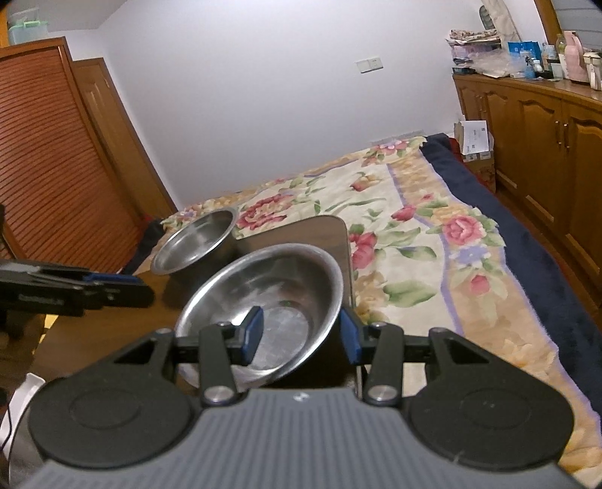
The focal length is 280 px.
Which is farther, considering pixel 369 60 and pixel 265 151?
pixel 265 151

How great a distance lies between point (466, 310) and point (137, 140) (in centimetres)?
259.1

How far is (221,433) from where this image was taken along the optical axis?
44 millimetres

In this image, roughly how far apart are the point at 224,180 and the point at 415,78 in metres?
1.731

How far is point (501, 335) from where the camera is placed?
37.2 centimetres

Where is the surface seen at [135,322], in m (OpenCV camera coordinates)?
(-0.217, 0.098, 0.305)

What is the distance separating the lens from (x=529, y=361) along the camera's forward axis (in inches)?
12.02

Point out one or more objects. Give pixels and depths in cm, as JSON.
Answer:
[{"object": "shallow steel bowl", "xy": [271, 301], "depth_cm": 20.4}]

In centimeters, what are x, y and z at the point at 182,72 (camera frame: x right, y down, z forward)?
(-95.1, -137.0, 172.5)

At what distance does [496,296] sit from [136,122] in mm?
2709

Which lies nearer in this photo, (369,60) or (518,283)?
(518,283)

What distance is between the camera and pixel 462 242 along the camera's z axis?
589mm

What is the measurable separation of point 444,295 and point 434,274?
0.068m

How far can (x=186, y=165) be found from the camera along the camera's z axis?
2.200m

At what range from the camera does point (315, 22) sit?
4.820 feet

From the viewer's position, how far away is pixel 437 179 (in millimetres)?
860

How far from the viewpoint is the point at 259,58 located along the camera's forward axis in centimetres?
165.6

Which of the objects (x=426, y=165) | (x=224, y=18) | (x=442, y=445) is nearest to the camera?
(x=442, y=445)
